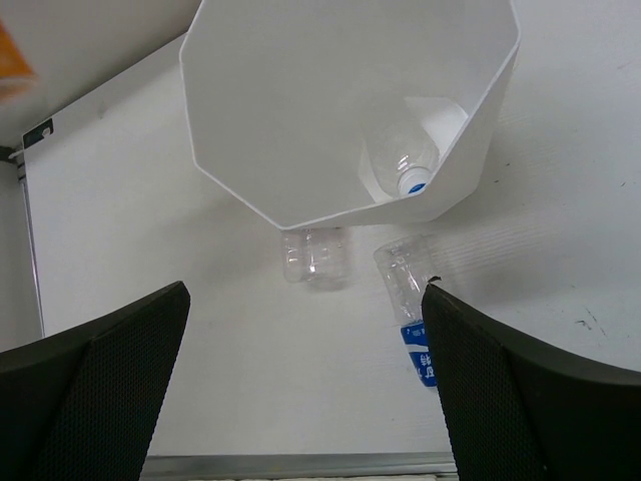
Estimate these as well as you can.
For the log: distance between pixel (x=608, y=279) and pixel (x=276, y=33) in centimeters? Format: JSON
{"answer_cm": 40.4}
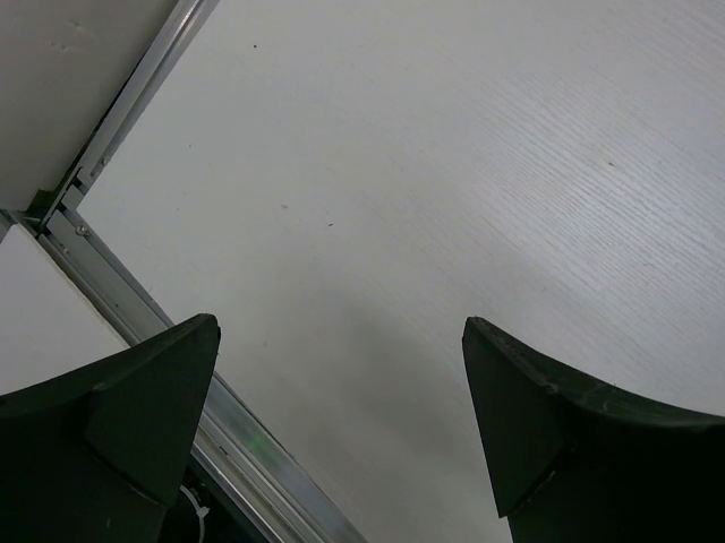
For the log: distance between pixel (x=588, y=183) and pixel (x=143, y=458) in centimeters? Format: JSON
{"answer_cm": 27.1}
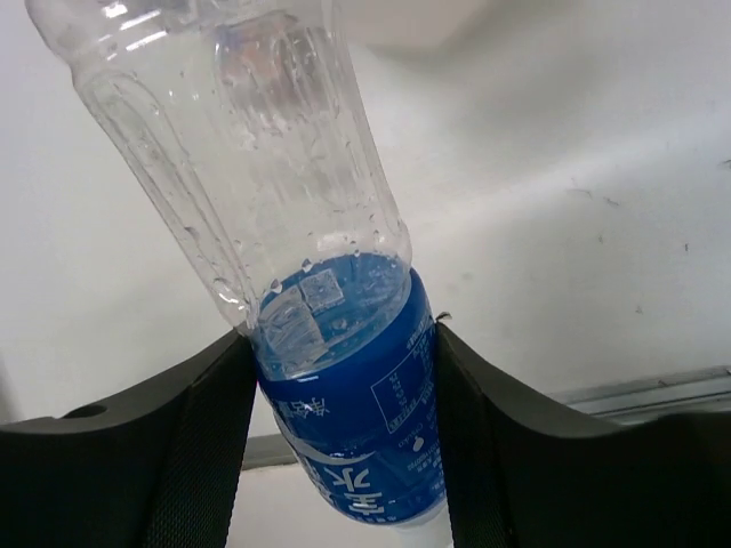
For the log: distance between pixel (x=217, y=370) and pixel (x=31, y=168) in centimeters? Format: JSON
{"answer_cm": 64.0}
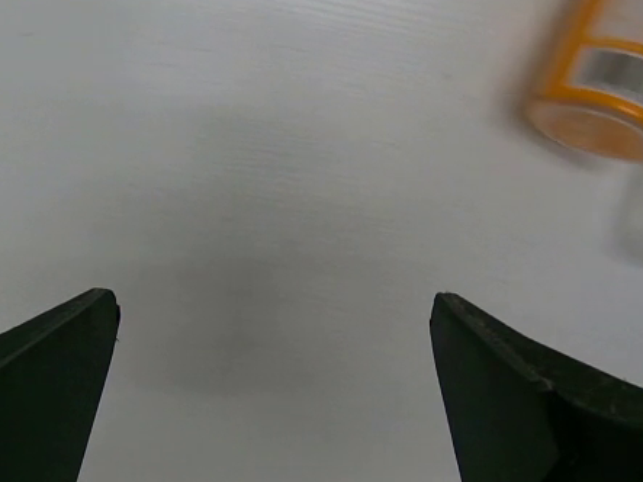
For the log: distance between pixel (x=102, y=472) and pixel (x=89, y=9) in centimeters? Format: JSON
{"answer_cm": 27.0}
